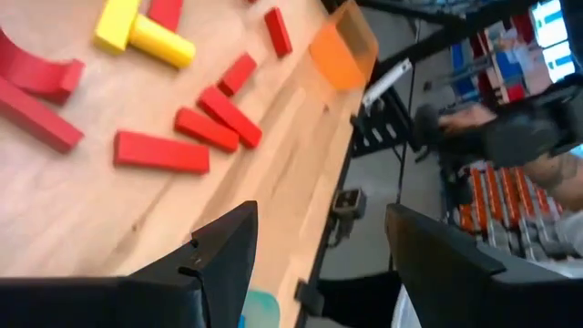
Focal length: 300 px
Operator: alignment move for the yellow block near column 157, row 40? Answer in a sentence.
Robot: The sideways and vertical offset from the gripper's axis to the yellow block near column 157, row 40 is 149 mm left and 74 mm up.
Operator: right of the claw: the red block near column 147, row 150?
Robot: no
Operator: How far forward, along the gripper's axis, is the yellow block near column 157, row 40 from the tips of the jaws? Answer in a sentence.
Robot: Ignoring sideways offset, the yellow block near column 157, row 40 is ahead of the fingertips along the tool axis by 225 mm.
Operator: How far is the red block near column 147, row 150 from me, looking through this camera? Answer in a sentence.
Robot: Relative to the camera, the red block near column 147, row 150 sits at a depth of 270 mm.
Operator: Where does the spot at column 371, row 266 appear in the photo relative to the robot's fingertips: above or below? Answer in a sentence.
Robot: The spot at column 371, row 266 appears below the robot's fingertips in the photo.
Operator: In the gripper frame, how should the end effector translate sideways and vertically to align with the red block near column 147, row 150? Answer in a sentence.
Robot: The alignment correction needed for the red block near column 147, row 150 in gripper coordinates is 146 mm left and 23 mm down.
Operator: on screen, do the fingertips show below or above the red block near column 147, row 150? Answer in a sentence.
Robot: In the camera image, the fingertips are below the red block near column 147, row 150.
